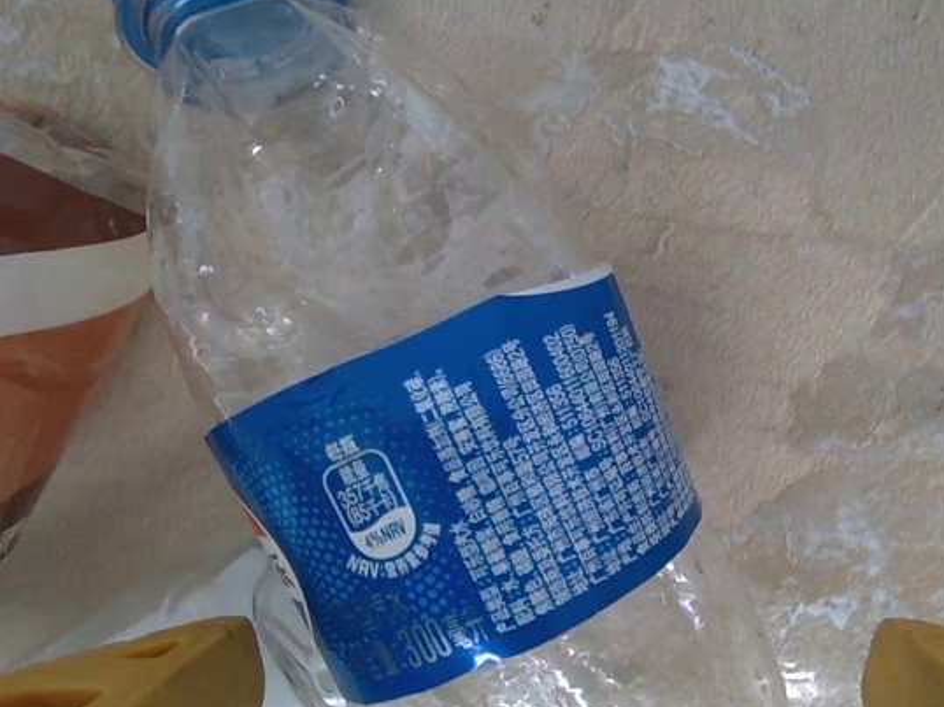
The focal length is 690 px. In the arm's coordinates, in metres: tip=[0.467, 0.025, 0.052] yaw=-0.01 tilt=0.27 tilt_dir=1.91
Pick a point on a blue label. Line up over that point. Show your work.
Blue label: pixel (465, 488)
Spot straight below the gripper: (562, 650)
Gap right in the picture ≈ -0.011 m
Gap up in the picture ≈ 0.025 m
Picture right, in the arm's axes = (cos(yaw), sin(yaw)) = (cos(-0.01), sin(-0.01)) = (1.000, -0.010)
Picture up, in the arm's axes = (-sin(yaw), cos(yaw)) = (0.010, 1.000)
Move = gap right * picture right + gap up * picture up = -0.011 * (1.000, -0.010) + 0.025 * (0.010, 1.000) = (-0.011, 0.025) m
New position = tip + move = (0.467, 0.025) + (-0.011, 0.025) = (0.456, 0.050) m
Distance to move = sqrt((-0.011)^2 + 0.025^2) = 0.027 m
Already lined up (within 0.02 m)? 0.027 >= 0.02, so no
